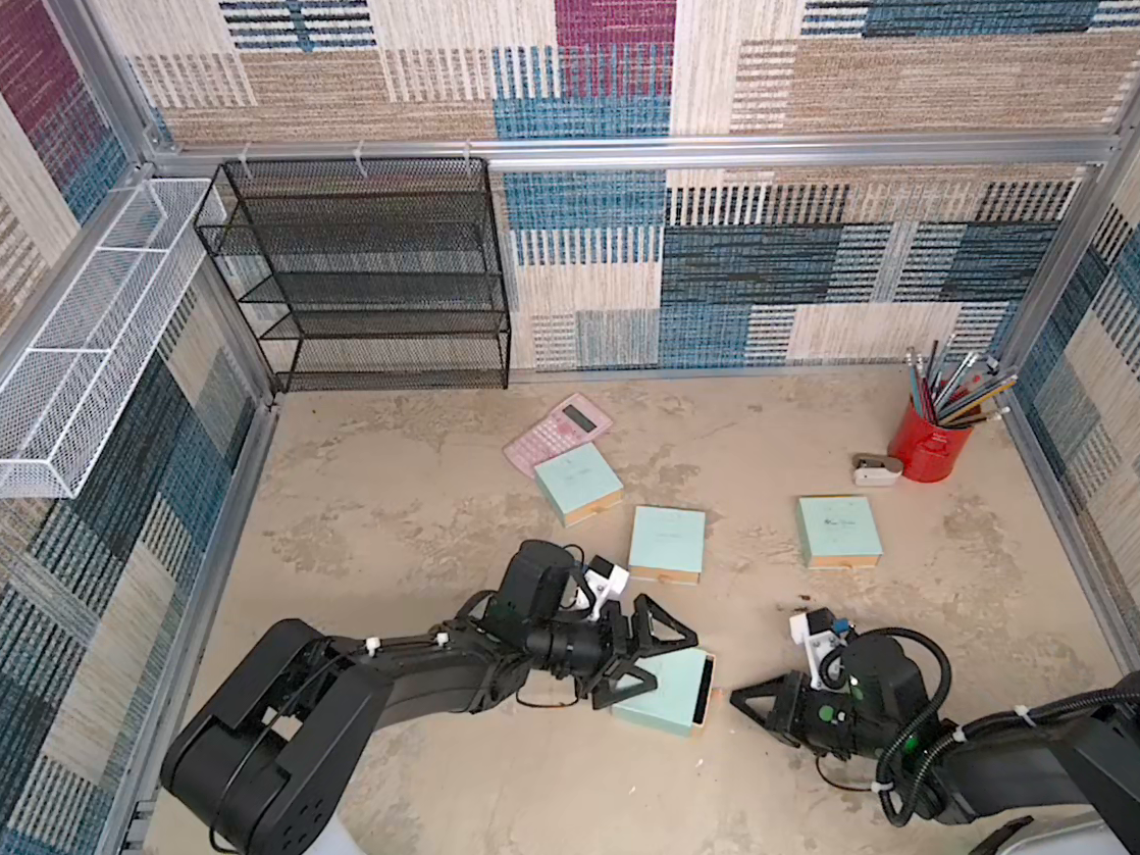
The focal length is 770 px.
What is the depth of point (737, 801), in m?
0.832
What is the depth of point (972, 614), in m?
0.970
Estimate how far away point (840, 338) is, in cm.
123.6
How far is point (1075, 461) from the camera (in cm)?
110.5
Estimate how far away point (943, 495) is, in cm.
108.5
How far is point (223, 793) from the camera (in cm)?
45.4
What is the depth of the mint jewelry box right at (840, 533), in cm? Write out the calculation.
Actual span ≈ 10.2 cm
Edge pixels: (840, 495), (840, 571)
Span in the image = 571 − 495 = 76 px
Depth = focal length × actual span / span in the image = 770 × 10.2 / 76 = 103.3 cm
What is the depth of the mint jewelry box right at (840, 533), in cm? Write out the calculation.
Actual span ≈ 11.1 cm
Edge pixels: (797, 533), (883, 533)
Span in the image = 883 − 797 = 86 px
Depth = focal length × actual span / span in the image = 770 × 11.1 / 86 = 99.4 cm
